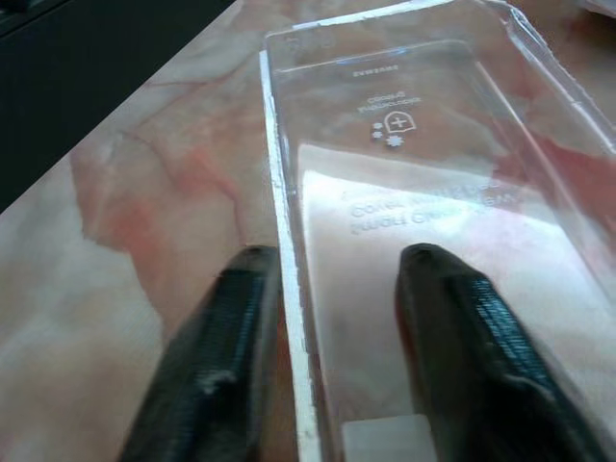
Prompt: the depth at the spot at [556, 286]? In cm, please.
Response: 10.3

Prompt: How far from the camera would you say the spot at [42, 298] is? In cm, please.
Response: 12.4

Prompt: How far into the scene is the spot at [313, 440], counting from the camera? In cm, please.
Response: 8.6

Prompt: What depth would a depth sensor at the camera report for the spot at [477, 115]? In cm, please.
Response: 14.8

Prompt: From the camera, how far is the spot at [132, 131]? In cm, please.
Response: 17.5

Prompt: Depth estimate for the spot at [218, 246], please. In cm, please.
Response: 12.7

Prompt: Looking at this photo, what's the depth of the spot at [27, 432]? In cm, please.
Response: 10.0

